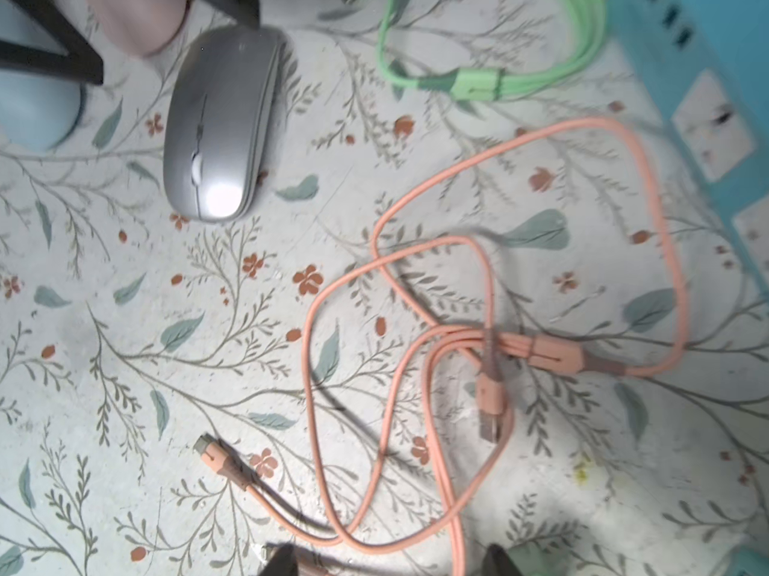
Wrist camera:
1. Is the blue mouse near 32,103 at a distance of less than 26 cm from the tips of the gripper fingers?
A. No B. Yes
A. No
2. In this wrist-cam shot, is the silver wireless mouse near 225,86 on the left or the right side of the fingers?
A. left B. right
A. left
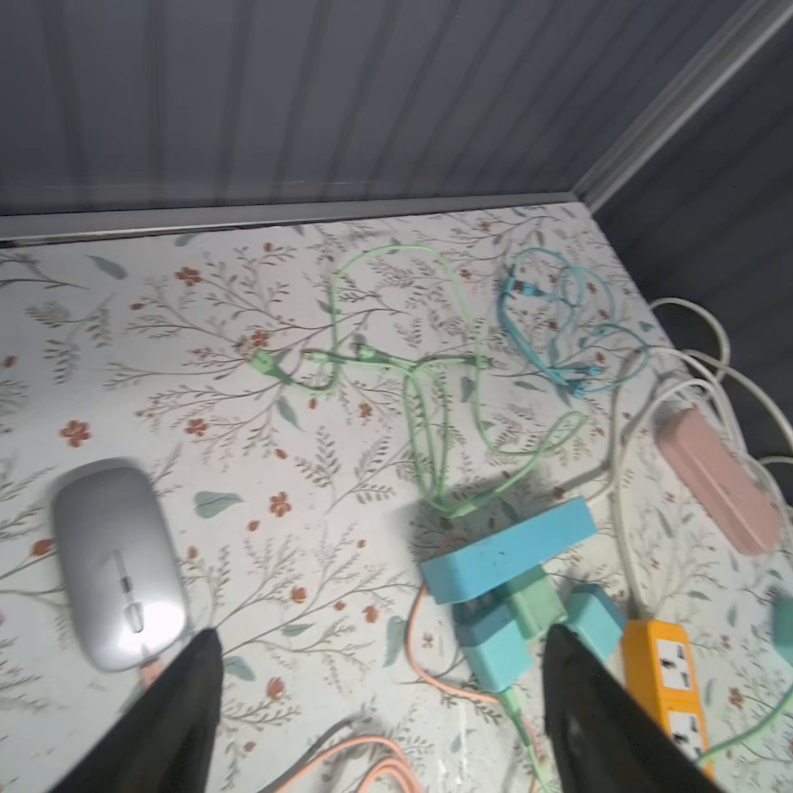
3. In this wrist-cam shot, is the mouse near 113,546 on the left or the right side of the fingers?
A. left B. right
A. left
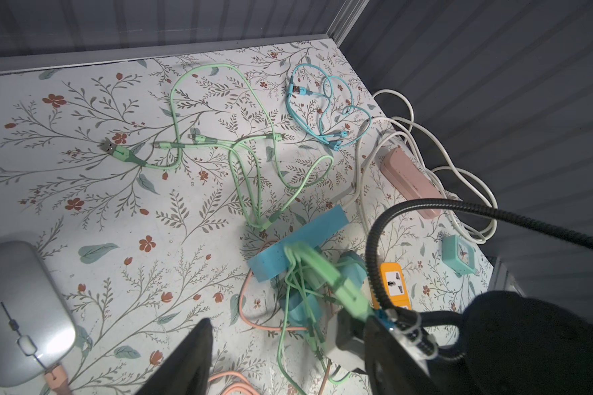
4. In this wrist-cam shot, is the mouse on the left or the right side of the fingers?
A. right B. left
B. left
